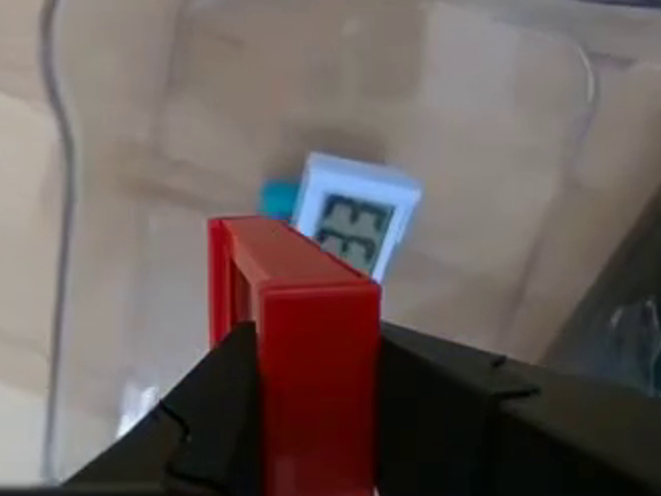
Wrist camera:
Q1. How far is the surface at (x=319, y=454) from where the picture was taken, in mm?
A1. 89 millimeters

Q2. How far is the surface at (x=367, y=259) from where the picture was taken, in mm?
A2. 217 millimeters

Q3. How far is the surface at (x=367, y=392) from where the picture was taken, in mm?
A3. 91 millimeters

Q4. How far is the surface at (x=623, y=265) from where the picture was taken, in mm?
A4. 262 millimeters

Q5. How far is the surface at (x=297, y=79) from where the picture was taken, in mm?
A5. 221 millimeters

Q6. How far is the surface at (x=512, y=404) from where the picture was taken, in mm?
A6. 66 millimeters

